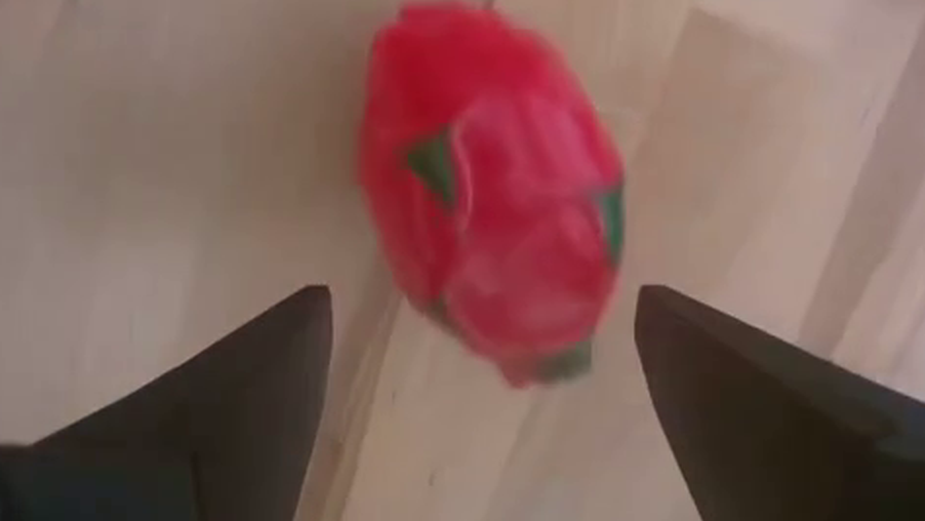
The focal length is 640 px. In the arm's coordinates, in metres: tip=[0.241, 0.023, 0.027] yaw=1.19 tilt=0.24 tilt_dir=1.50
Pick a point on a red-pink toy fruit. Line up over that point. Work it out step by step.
Red-pink toy fruit: at (494, 192)
Going straight down, the gripper lands at: (494, 304)
Error right in the picture ≈ -0.002 m
Error up in the picture ≈ 0.021 m
Picture right, in the arm's axes = (cos(yaw), sin(yaw)) = (cos(1.19), sin(1.19)) = (0.372, 0.928)
Picture up, in the arm's axes = (-sin(yaw), cos(yaw)) = (-0.928, 0.372)
Move = error right × picture right + error up × picture up = -0.002 × (0.372, 0.928) + 0.021 × (-0.928, 0.372) = (-0.020, 0.006) m
New position = tip + move = (0.241, 0.023) + (-0.020, 0.006) = (0.221, 0.029) m
Length of the move = √((-0.020)² + 0.006²) = 0.021 m
Already lined up (within 0.02 m)? 0.021 ≥ 0.02, so no
